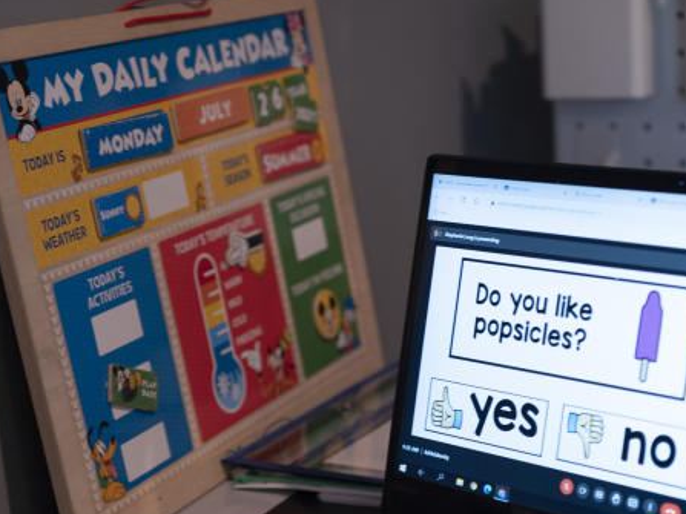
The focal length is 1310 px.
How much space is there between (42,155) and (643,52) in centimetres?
77

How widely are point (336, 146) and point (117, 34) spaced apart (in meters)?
0.31

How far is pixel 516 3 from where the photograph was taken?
1720mm

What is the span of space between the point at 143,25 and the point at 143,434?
13.2 inches

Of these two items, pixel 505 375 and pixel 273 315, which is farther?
pixel 273 315

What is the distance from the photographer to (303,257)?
1254 mm

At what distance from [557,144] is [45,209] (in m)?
0.78

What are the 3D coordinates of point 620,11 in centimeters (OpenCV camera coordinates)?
(31, -28, 147)

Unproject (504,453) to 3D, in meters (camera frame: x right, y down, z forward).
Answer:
(0.12, 0.14, 0.93)

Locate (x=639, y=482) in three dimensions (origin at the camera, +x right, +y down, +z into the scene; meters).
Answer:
(0.20, 0.15, 0.87)

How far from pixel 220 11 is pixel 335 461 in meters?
0.41

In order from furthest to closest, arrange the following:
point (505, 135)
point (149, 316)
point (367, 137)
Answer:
1. point (505, 135)
2. point (367, 137)
3. point (149, 316)

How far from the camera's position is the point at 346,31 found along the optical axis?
140cm

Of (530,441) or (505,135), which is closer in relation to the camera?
(530,441)

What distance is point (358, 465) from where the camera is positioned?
3.59 ft

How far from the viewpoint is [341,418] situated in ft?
3.99

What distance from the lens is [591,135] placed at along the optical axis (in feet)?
5.16

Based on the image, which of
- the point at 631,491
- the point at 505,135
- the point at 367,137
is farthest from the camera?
the point at 505,135

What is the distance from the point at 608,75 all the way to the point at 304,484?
0.66 metres

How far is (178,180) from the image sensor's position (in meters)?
1.12

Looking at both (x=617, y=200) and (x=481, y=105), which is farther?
(x=481, y=105)

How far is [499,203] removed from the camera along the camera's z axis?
96 centimetres

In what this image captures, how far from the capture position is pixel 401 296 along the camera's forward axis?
1547 millimetres
